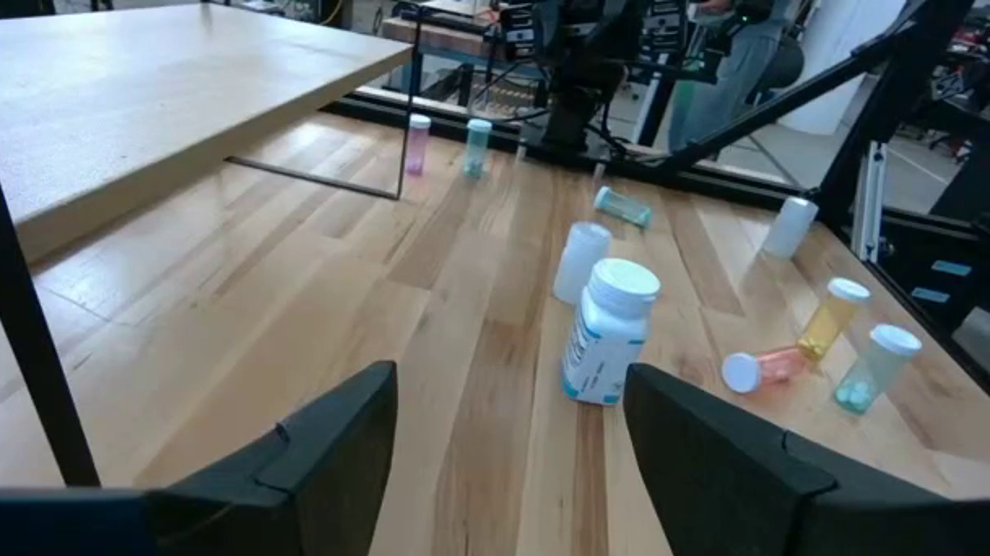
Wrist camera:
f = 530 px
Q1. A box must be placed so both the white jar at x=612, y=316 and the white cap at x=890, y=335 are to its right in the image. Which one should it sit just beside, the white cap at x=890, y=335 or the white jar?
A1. The white jar

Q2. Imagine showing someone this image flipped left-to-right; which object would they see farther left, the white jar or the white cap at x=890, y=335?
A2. The white cap

